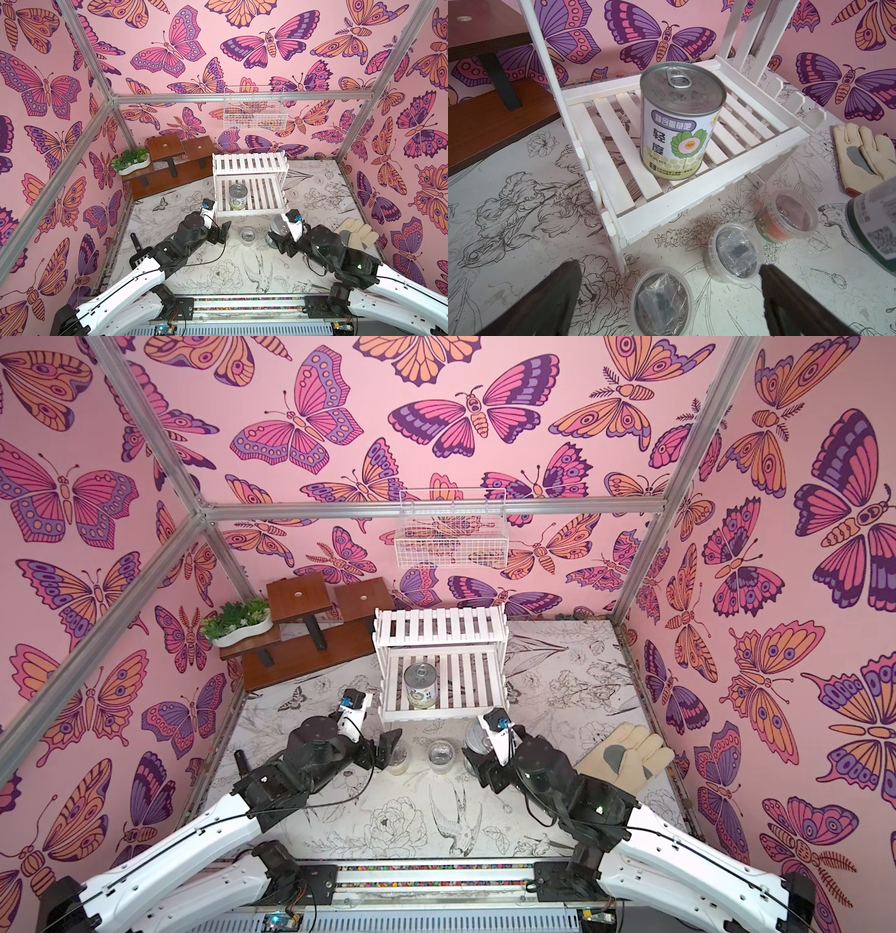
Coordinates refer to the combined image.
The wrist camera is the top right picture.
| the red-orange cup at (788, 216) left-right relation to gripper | right |
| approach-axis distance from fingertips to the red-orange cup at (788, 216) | 15.3 cm |
